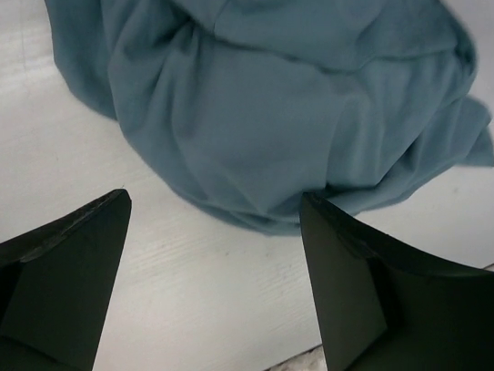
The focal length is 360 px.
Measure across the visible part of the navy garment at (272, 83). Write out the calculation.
Real span ≈ 29.9 cm
Edge pixels: (67, 83), (471, 83)
Span in the image = 471 - 67 = 404 px
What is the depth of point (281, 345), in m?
0.323
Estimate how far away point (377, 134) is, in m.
0.235
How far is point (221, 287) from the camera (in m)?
0.302
